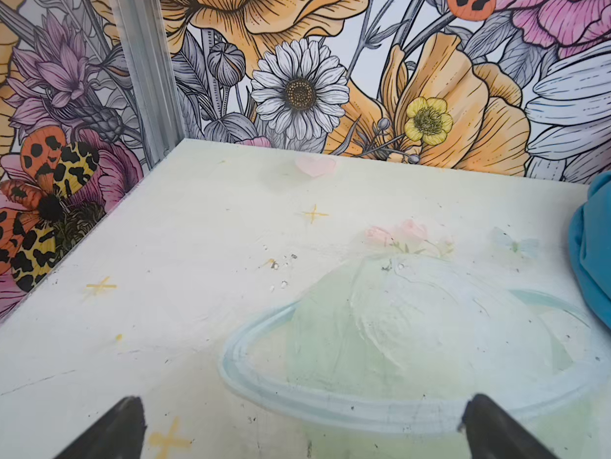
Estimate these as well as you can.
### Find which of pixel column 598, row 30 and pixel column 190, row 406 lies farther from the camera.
pixel column 598, row 30

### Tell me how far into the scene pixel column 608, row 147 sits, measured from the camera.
about 39.8 centimeters

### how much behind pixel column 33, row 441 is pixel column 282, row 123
about 27.8 centimeters

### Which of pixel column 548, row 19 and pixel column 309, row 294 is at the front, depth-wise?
pixel column 309, row 294

